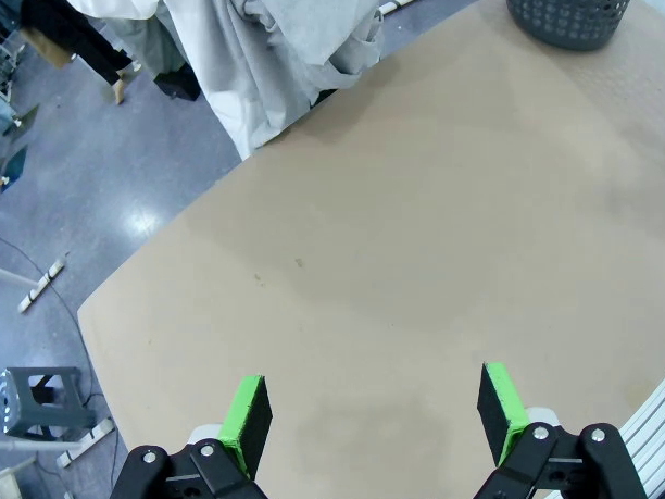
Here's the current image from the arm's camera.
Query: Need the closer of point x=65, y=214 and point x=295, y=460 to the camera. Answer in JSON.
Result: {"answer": "point x=295, y=460"}
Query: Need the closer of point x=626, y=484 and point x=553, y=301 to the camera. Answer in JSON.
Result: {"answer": "point x=626, y=484"}
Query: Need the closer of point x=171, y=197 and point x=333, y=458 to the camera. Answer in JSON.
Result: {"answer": "point x=333, y=458"}
